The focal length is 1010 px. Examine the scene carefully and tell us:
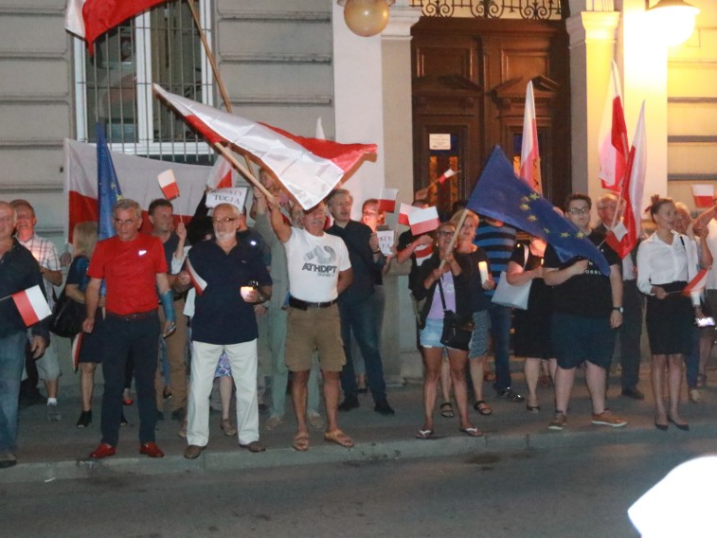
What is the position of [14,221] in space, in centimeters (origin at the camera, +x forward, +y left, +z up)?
(794, 271, 38)

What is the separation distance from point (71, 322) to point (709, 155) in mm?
8311

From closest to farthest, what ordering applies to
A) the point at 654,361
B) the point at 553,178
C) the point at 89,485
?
1. the point at 89,485
2. the point at 654,361
3. the point at 553,178

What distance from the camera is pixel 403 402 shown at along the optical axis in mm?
10521

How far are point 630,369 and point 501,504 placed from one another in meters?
4.18

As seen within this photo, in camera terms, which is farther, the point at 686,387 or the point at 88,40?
the point at 686,387

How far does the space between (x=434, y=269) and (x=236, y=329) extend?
5.86 feet

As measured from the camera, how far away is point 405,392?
11.1m

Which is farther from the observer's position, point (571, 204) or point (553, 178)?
point (553, 178)

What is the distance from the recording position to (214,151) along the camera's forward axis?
38.5 ft

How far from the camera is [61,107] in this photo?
37.5ft

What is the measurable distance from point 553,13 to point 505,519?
8469 mm

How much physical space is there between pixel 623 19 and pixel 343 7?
3.55 meters

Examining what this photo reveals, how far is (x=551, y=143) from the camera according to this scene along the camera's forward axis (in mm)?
13330

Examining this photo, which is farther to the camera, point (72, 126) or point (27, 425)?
point (72, 126)

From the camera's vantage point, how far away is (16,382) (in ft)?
26.0

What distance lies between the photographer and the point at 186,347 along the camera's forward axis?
31.7 ft

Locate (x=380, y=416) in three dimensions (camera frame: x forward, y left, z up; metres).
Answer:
(9.74, -0.21, -1.42)

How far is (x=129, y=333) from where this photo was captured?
8021mm

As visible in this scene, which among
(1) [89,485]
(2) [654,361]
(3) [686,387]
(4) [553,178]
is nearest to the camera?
(1) [89,485]

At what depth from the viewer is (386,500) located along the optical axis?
23.1 ft

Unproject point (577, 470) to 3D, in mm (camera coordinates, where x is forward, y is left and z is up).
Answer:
(7896, -1707, -1570)

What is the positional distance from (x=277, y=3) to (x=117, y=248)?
4.92 metres
